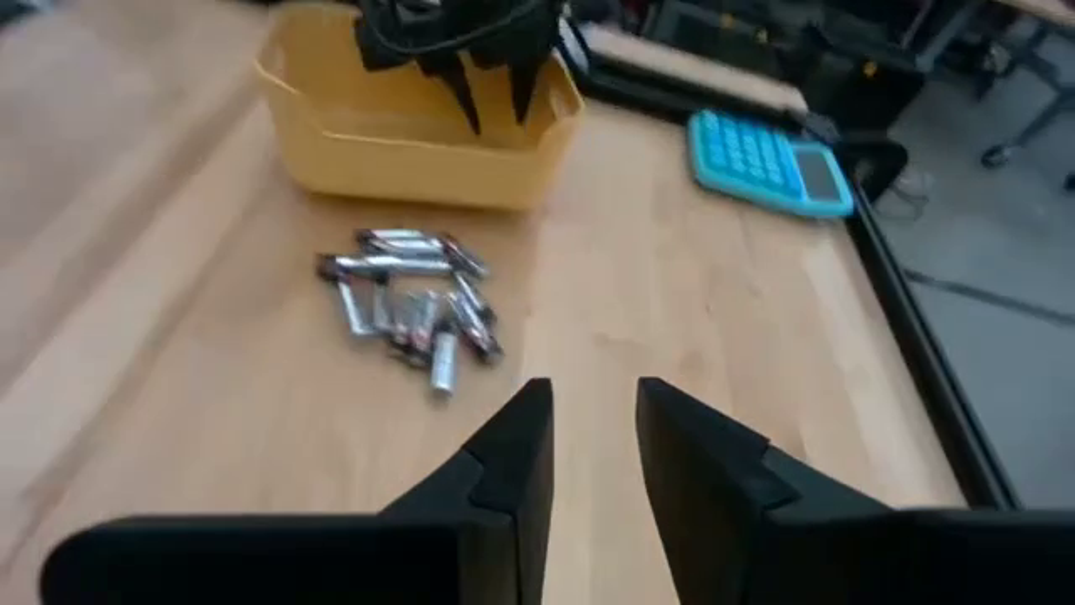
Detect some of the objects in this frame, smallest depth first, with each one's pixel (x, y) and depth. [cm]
1. silver battery: [442, 370], 30.4 cm
2. silver battery: [398, 340], 31.2 cm
3. silver battery: [382, 308], 32.3 cm
4. silver battery: [427, 315], 32.7 cm
5. silver battery: [474, 330], 32.8 cm
6. silver battery: [363, 266], 33.2 cm
7. silver battery: [464, 286], 35.0 cm
8. silver battery: [398, 247], 35.1 cm
9. silver battery: [464, 259], 36.3 cm
10. blue calculator: [731, 155], 50.3 cm

